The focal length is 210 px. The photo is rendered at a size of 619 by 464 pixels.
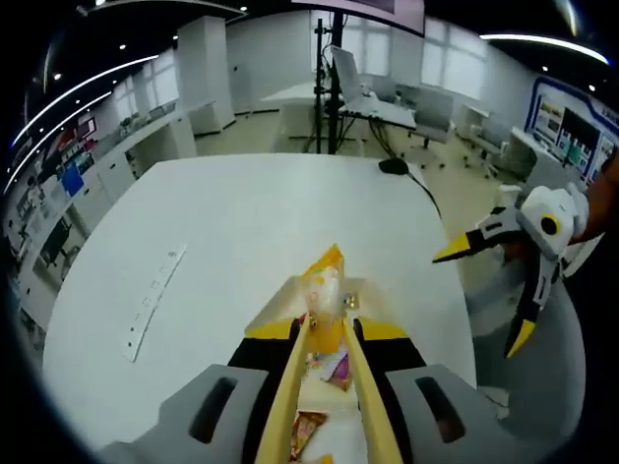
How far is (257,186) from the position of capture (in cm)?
56.3

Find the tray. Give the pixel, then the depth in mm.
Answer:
(278,310), 295 mm

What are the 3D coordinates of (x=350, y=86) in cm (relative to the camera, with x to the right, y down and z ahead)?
(14.6, -55.0, 63.1)

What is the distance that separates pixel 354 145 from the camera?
97.56 inches

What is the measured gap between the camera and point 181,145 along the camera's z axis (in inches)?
91.23

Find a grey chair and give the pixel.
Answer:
[544, 380]

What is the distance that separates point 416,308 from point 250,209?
413mm

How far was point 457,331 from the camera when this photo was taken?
0.24 metres

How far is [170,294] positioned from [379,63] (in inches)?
177.02

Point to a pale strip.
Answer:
(151,303)

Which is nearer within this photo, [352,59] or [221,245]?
[221,245]

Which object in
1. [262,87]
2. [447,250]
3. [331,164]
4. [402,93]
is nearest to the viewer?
[447,250]

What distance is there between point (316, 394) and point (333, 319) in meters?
0.18

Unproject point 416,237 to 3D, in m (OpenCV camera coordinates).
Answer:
(0.225, 0.012, 0.396)

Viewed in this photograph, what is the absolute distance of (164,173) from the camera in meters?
0.72

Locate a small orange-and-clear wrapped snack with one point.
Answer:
(325, 283)

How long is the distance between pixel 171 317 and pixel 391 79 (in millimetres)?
4531

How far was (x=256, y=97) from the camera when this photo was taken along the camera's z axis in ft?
12.17

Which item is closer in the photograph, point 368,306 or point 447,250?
point 447,250

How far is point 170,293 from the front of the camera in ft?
1.09

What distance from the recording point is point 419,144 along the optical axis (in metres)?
2.59
